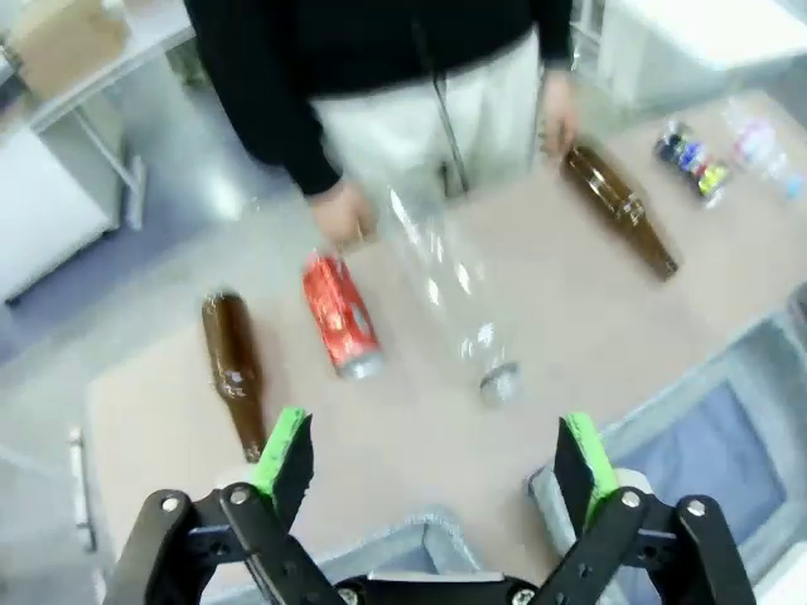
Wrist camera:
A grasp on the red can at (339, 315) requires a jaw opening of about five centimetres.
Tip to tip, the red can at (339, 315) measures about fourteen centimetres.
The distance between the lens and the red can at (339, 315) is forty-six centimetres.
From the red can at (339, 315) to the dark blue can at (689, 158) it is forty-eight centimetres.
